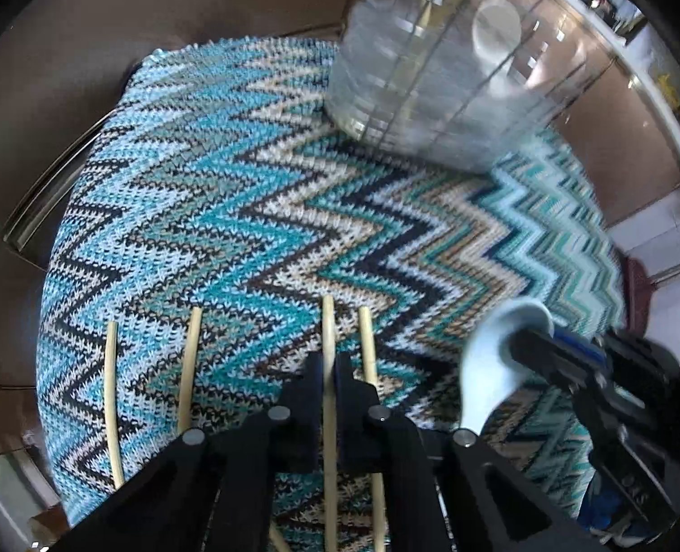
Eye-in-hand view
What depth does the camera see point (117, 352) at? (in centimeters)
10.0 centimeters
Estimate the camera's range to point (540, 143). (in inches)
9.9 inches
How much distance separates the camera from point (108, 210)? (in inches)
4.6 inches
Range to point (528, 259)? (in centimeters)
17.7 centimeters
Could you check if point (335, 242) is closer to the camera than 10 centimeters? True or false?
false
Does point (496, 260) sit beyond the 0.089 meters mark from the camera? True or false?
true
